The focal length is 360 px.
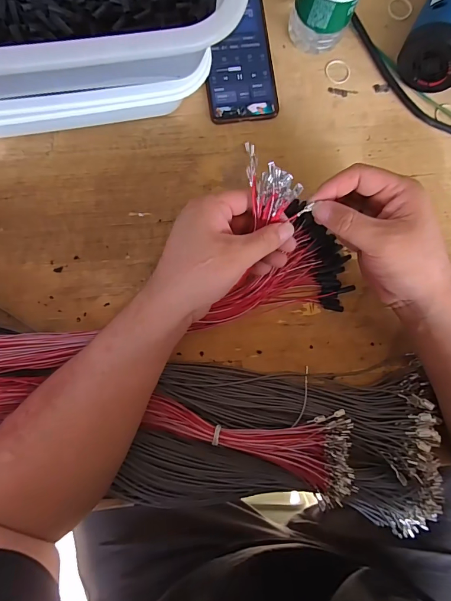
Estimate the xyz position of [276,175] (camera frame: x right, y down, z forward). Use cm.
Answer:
(4.0, -10.0, 28.7)

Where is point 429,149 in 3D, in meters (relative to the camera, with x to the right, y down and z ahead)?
(0.233, -0.173, 0.414)

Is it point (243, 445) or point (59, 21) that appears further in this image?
point (243, 445)

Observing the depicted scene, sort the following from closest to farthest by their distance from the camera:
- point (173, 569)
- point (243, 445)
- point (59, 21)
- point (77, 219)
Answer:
point (59, 21) < point (243, 445) < point (77, 219) < point (173, 569)

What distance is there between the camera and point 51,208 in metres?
0.386

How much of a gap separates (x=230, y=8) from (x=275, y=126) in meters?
0.162

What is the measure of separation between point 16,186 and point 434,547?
626mm

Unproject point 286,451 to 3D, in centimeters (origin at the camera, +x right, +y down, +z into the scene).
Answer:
(5.8, 14.2, 34.5)

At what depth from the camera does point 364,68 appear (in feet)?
1.372

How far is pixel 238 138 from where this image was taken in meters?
0.403

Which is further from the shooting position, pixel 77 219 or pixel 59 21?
pixel 77 219

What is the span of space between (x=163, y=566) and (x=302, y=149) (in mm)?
511

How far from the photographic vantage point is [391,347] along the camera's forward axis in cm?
39.5

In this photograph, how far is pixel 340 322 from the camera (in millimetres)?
396

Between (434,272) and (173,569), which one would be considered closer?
(434,272)

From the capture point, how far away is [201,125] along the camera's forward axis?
1.322 feet

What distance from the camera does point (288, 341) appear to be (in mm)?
389

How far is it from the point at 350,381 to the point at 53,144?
41.2 cm

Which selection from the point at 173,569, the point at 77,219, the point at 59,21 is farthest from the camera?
the point at 173,569

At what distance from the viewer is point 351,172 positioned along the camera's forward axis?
30.0 cm

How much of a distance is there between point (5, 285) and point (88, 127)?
0.634ft

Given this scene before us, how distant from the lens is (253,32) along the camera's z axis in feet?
1.333

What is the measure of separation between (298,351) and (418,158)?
0.859ft
